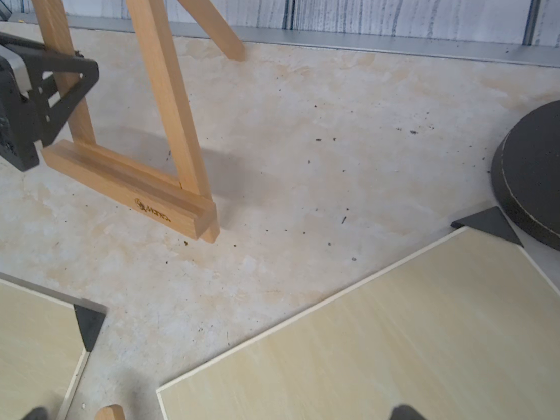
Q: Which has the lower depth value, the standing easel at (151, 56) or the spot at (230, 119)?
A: the standing easel at (151, 56)
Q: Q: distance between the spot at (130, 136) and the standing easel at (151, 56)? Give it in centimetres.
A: roughly 19.1 centimetres
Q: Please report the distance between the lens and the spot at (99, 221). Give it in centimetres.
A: roughly 33.3 centimetres
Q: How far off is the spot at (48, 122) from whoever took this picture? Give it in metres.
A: roughly 0.215 metres
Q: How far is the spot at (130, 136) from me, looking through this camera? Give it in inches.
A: roughly 14.6 inches
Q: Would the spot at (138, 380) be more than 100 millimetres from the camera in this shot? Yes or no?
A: yes
